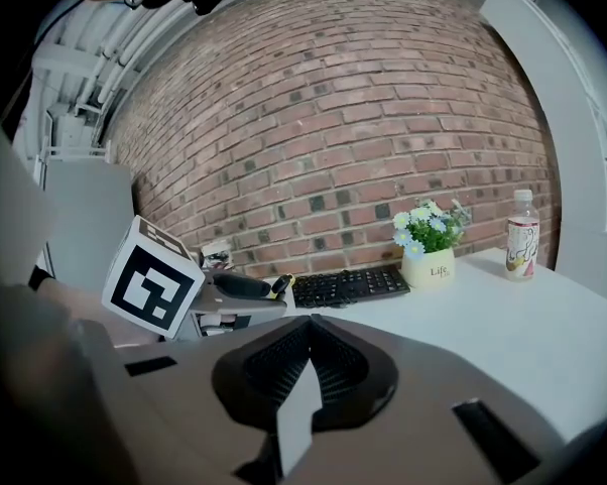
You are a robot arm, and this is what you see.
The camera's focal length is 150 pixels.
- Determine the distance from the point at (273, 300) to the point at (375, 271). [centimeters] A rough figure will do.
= 27
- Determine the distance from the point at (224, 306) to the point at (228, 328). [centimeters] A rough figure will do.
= 3
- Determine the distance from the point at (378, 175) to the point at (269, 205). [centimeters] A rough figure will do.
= 33
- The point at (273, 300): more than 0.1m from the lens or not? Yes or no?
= Yes.
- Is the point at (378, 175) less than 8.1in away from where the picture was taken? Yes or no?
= No.
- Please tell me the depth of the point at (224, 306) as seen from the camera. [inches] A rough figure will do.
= 5
